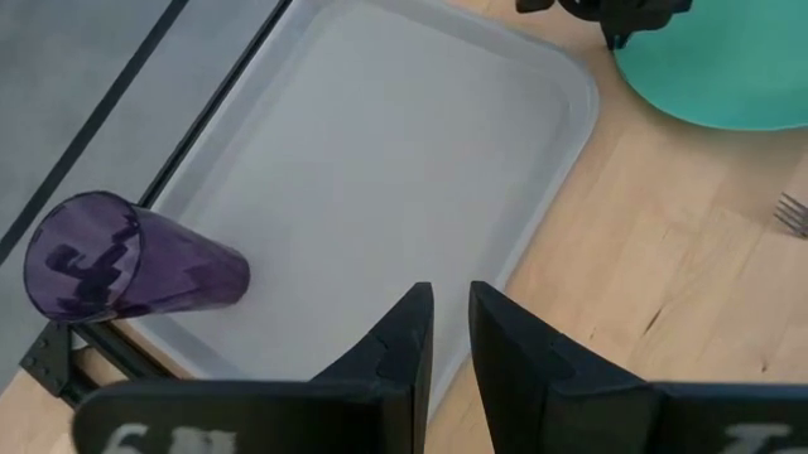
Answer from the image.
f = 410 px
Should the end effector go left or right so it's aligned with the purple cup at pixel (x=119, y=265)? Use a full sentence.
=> For alignment with the purple cup at pixel (x=119, y=265), the direction of travel is left.
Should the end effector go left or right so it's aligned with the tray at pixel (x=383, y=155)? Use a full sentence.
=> For alignment with the tray at pixel (x=383, y=155), the direction of travel is left.
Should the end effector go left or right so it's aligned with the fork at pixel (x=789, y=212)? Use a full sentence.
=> For alignment with the fork at pixel (x=789, y=212), the direction of travel is right.
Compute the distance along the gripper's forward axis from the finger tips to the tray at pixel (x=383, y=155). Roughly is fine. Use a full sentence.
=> For the fingertips to be even with the tray at pixel (x=383, y=155), the arm must advance 0.34 metres.
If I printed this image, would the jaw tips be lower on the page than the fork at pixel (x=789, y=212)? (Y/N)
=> Y.
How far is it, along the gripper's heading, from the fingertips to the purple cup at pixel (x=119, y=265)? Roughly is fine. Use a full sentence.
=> Depth-wise, along the approach, the purple cup at pixel (x=119, y=265) lies in front of the fingers by 0.19 metres.
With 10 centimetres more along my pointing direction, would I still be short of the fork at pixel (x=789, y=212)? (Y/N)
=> Y
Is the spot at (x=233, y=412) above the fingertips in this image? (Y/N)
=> N.
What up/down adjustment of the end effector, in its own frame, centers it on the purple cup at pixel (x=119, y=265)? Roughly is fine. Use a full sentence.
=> The up/down move of the end effector in its own frame that lines it up with the purple cup at pixel (x=119, y=265) is 0.08 metres down.
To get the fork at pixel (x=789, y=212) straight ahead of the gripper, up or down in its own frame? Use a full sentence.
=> To aim directly at the fork at pixel (x=789, y=212), the end effector must shift, in its own frame, down.
